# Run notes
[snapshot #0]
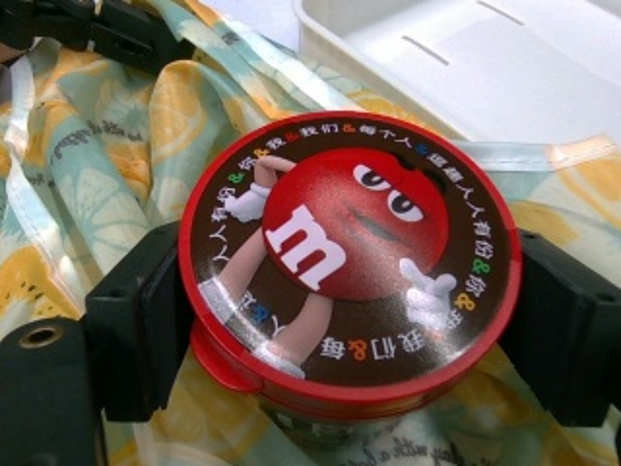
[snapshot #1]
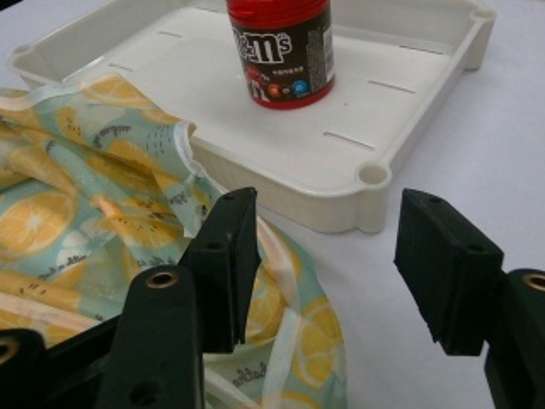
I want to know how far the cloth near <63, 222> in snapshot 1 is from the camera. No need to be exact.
231 millimetres

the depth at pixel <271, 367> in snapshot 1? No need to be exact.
124 millimetres

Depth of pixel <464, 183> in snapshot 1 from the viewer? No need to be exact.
196 millimetres

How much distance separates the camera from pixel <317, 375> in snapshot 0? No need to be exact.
68 millimetres

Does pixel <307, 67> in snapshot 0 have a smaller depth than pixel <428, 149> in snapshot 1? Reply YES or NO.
YES

